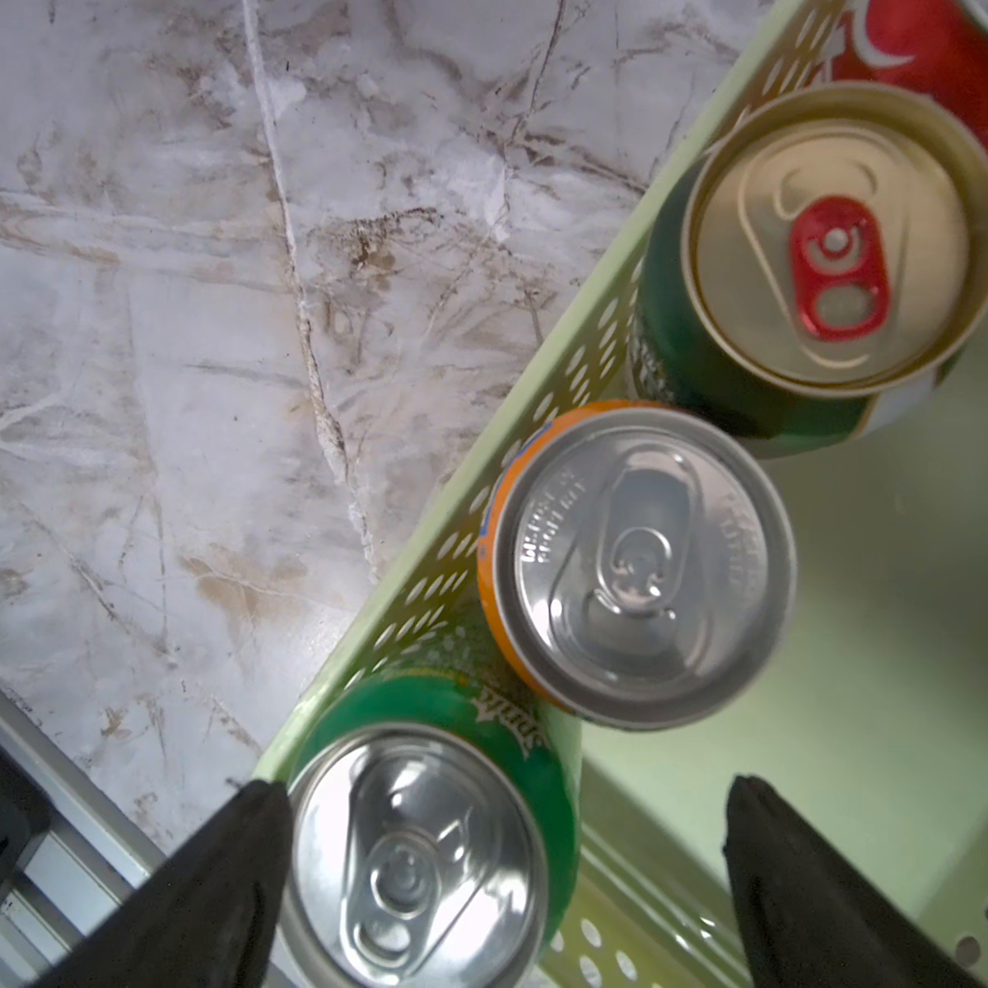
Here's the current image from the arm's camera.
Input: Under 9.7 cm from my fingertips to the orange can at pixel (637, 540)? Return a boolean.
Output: true
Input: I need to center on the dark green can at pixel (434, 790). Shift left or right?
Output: left
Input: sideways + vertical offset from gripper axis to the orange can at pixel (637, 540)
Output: right: 2.3 cm / up: 3.5 cm
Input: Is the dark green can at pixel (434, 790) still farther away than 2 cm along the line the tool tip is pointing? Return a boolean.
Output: false
